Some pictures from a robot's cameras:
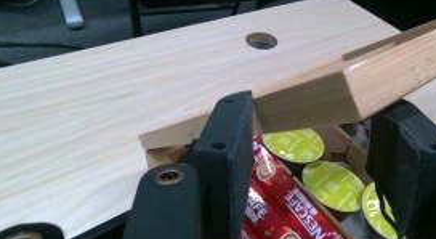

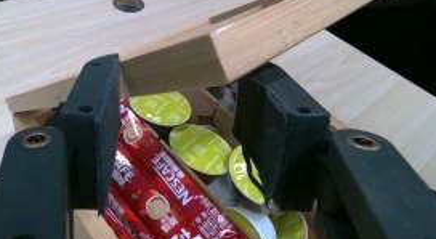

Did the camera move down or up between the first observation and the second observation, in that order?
down

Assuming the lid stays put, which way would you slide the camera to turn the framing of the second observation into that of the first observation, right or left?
left

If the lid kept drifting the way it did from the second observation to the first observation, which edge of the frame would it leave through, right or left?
right

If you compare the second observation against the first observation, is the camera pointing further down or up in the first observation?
up

